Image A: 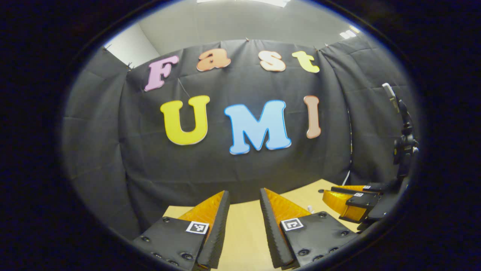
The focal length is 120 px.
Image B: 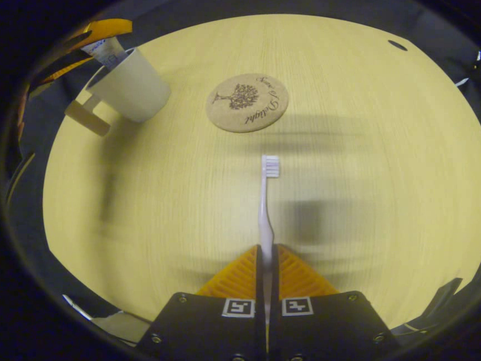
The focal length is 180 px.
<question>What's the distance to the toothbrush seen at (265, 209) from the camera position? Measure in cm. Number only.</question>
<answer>15.3</answer>
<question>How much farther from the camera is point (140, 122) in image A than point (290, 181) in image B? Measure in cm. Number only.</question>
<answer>54.5</answer>
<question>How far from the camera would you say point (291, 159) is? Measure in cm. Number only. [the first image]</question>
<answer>83.7</answer>
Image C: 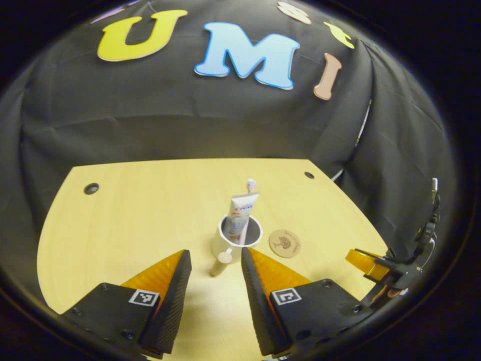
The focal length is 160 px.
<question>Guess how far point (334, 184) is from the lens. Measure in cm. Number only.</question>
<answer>74.8</answer>
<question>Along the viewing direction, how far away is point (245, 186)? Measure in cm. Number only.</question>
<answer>56.2</answer>
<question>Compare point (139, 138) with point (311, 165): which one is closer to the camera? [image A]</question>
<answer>point (139, 138)</answer>
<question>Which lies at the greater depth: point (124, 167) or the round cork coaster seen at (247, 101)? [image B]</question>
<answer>point (124, 167)</answer>
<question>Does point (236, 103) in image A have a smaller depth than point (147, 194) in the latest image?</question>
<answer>No</answer>
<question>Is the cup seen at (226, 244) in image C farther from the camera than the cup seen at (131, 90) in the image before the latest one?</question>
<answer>Yes</answer>
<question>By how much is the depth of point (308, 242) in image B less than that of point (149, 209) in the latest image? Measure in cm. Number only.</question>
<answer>22.9</answer>
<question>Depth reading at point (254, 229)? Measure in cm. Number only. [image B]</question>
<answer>15.3</answer>
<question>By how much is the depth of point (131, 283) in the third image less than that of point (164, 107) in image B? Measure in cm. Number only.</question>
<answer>14.4</answer>
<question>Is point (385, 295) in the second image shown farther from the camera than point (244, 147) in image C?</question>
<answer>No</answer>
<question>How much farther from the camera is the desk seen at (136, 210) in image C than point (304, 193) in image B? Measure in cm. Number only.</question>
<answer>20.1</answer>
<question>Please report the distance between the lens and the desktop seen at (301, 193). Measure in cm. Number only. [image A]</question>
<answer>79.5</answer>
